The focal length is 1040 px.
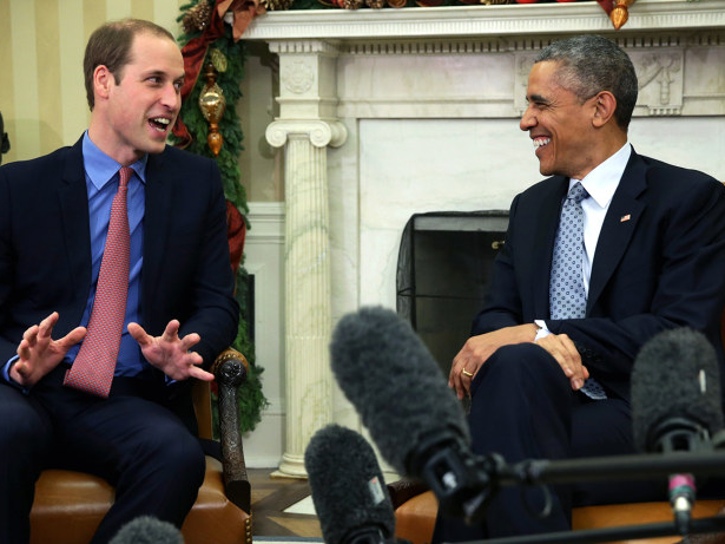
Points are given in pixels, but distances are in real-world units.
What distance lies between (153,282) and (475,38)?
2033 mm

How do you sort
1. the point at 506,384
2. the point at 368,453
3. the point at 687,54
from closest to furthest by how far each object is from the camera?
1. the point at 368,453
2. the point at 506,384
3. the point at 687,54

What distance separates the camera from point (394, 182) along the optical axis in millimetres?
4144

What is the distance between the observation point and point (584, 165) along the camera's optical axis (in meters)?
2.42

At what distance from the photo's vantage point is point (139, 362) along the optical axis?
2.33 m

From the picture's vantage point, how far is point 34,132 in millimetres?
4268

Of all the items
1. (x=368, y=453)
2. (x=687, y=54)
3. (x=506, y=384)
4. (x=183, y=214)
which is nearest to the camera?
(x=368, y=453)

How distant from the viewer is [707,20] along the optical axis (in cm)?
353

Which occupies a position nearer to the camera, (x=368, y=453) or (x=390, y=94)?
(x=368, y=453)

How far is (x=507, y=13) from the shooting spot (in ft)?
12.1

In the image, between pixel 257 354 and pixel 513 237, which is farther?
pixel 257 354

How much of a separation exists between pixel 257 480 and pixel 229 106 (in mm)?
1464

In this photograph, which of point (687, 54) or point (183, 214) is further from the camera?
point (687, 54)

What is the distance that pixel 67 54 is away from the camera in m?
4.24

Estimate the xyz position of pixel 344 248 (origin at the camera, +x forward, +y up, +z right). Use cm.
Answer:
(421, 10, -7)

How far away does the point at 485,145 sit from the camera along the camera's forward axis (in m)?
4.05

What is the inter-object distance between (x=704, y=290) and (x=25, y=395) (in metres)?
1.44

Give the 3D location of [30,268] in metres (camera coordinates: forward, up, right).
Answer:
(2.34, 0.01, -0.75)

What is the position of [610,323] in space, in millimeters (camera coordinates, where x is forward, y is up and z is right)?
(2169, -108, 517)

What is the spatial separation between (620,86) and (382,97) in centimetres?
178

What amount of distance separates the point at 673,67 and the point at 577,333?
1954 mm

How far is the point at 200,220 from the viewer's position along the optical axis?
8.04ft

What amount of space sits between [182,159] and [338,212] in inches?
66.7
